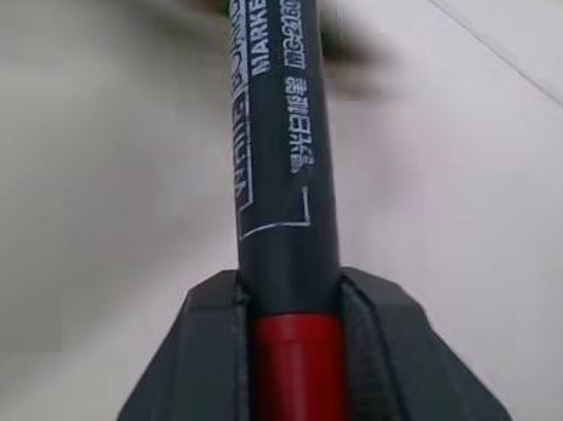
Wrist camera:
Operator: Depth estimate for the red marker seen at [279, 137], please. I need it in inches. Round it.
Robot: Roughly 4 inches
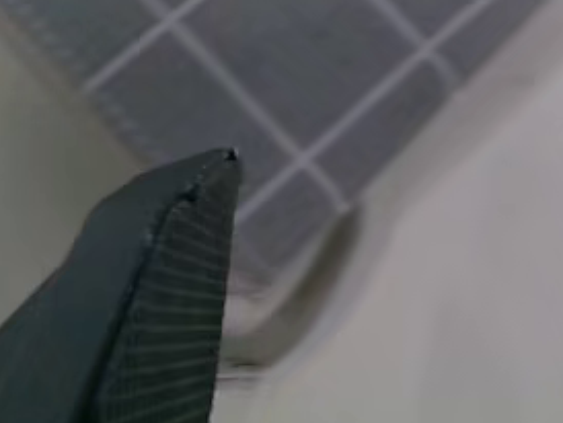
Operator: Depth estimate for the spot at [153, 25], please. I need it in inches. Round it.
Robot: Roughly 7 inches
